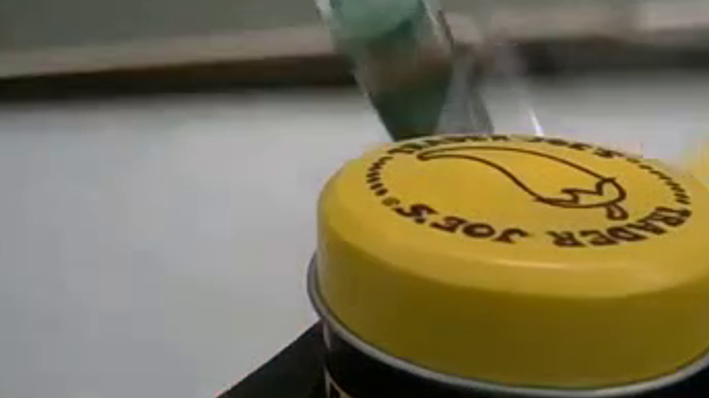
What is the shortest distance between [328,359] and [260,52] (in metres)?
0.352

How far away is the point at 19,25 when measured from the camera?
7.372ft

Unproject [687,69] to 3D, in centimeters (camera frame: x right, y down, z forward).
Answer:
(15.8, -6.2, 30.3)

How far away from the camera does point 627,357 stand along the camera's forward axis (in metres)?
0.062

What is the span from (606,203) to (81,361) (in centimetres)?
35.1

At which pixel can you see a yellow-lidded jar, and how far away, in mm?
[522, 260], 62 mm

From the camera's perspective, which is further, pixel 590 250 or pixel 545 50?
pixel 545 50

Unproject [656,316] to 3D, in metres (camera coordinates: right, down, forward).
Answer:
(0.029, 0.011, 0.062)

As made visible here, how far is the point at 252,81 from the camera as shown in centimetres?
41.6

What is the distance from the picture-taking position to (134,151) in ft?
1.417

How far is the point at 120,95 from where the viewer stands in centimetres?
46.2

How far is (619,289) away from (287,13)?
5.943 ft

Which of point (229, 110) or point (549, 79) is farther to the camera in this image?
point (229, 110)

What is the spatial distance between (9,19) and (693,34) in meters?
2.390

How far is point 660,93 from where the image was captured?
12.07 inches

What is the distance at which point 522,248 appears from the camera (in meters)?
0.064

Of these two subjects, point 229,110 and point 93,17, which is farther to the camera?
point 93,17

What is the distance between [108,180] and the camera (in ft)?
1.406
